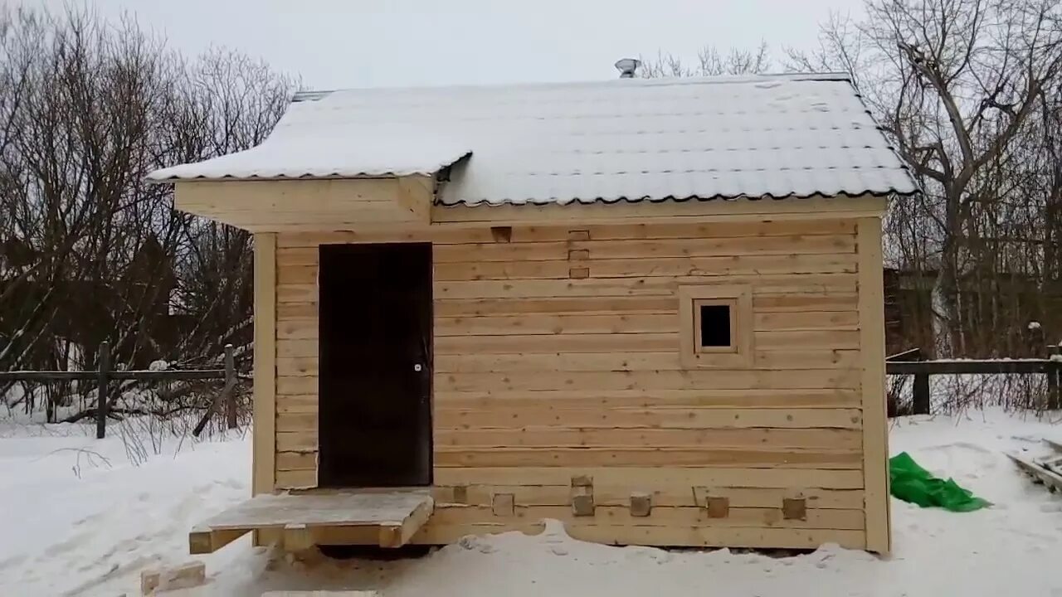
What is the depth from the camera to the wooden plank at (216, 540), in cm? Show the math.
Edge pixels: (189, 533), (251, 530)
Actual size across the view ≈ 38.0 cm
Apparent size = √((251 - 189)² + (533 - 530)²) = 62 px
Focal length ≈ 750 px
Distance = focal length × actual size / apparent size = 750 × 38.0 / 62 = 459.7 cm
